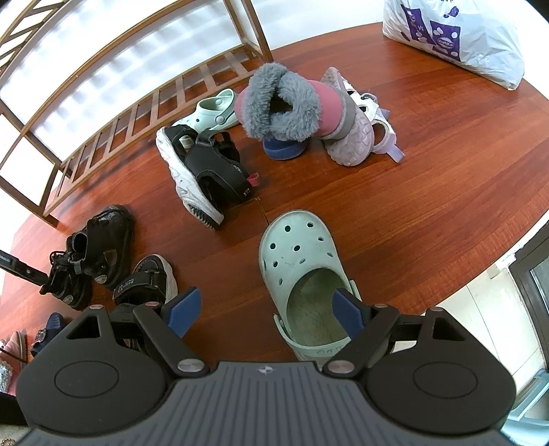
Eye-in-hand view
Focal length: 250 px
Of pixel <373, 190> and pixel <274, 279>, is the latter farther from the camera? no
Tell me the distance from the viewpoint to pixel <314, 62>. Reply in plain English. 488 mm, roughly.
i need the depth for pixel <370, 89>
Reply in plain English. Its depth is about 392 mm.
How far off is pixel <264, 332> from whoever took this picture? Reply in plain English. Approximately 254 mm.
